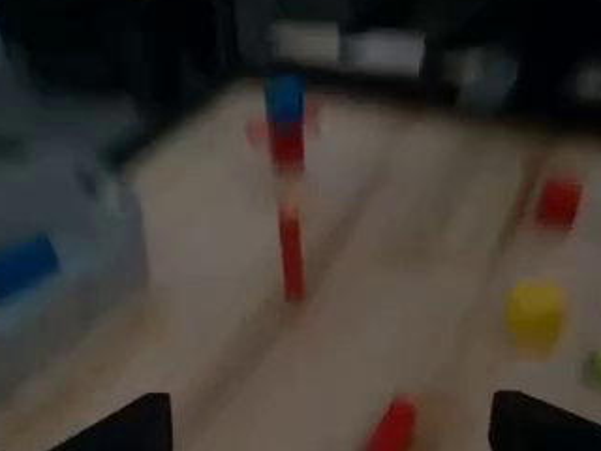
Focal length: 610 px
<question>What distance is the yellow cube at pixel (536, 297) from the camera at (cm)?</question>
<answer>Approximately 41.5 cm.</answer>
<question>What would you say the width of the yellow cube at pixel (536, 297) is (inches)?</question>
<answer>Somewhere near 1.4 in.</answer>
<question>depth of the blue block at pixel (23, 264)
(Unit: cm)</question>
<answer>Estimated at 50.3 cm.</answer>
